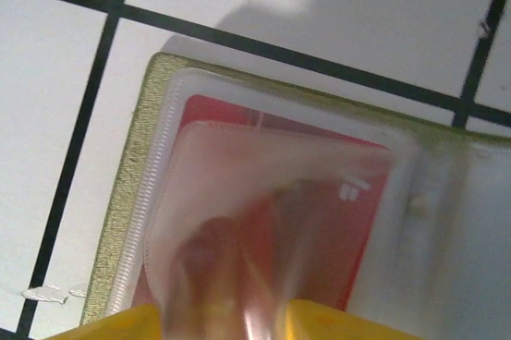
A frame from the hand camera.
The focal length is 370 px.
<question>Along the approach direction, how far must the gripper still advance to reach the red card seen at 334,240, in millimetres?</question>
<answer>14 mm.</answer>
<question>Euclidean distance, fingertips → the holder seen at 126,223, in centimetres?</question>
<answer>3.8 cm.</answer>
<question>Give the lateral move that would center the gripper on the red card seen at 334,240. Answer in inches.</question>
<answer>Right 1.2 in.</answer>
